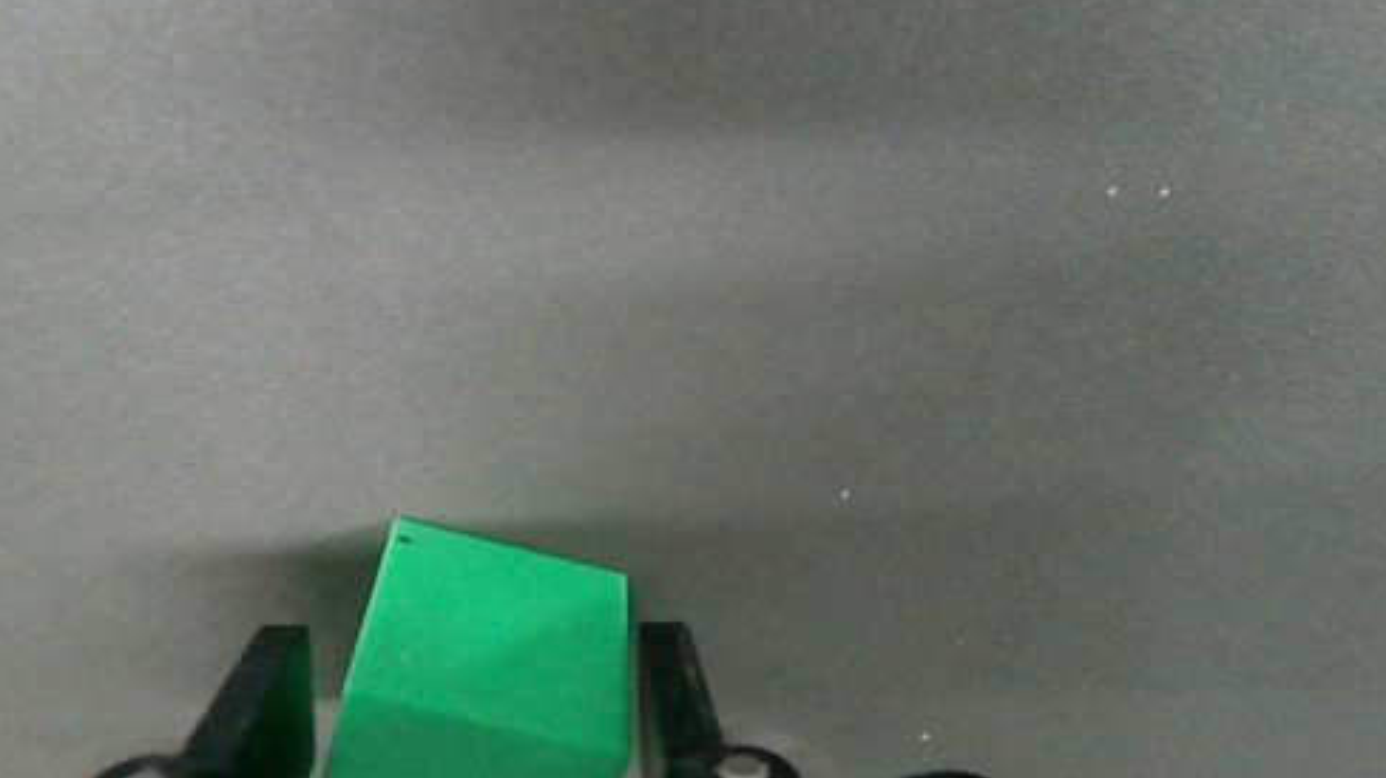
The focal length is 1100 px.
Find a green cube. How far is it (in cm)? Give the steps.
Pixel: (478, 742)
Endpoints: (343, 699), (626, 770)
Apparent span = √((626 - 343)² + (770 - 699)²) = 292 px
Physical span ≈ 3.4 cm
Depth = focal length × physical span / apparent span = 1100 × 3.4 / 292 = 12.8 cm
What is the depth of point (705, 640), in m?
0.16
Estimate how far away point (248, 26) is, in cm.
12.7
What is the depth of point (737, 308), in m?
0.14
